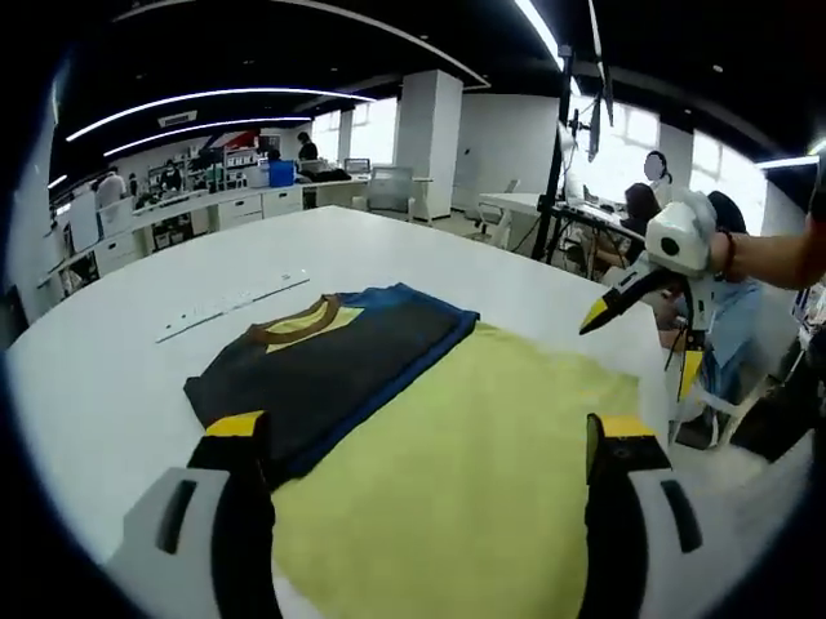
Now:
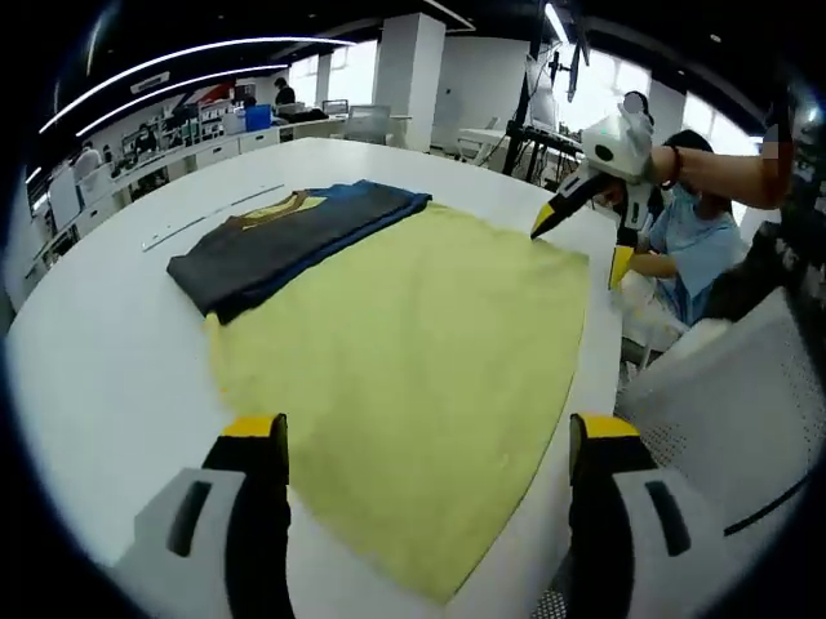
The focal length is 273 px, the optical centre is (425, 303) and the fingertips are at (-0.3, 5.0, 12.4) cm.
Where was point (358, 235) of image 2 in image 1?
[408, 376]
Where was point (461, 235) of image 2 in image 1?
[514, 370]
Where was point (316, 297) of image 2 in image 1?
[372, 473]
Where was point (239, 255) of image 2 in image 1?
[268, 394]
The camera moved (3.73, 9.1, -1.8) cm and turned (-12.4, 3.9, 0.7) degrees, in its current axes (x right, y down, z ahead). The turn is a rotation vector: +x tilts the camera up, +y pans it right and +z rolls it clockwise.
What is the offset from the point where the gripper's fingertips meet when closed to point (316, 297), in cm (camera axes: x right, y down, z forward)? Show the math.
Match in image 1: (372, 473)
Lens distortion: too large to triangulate
Depth by eye ~ 20.8 cm
Right of the camera ~ -8.8 cm
Down from the camera ~ -0.5 cm
From the fingertips = (right, down, depth) - fingertips = (-8.8, -0.5, 20.8) - (-0.3, 5.0, 12.4) = (-8.5, -5.5, 8.4) cm
Would closing now pinch that exact spot? no
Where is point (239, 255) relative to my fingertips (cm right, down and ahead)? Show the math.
Match in image 1: (268, 394)
Lens distortion: too large to triangulate
Depth by eye ~ 24.1 cm
Right of the camera ~ -20.0 cm
Down from the camera ~ -5.1 cm
From the fingertips = (right, down, depth) - fingertips = (-20.0, -5.1, 24.1) - (-0.3, 5.0, 12.4) = (-19.7, -10.1, 11.7) cm
Would closing now pinch that exact spot? no
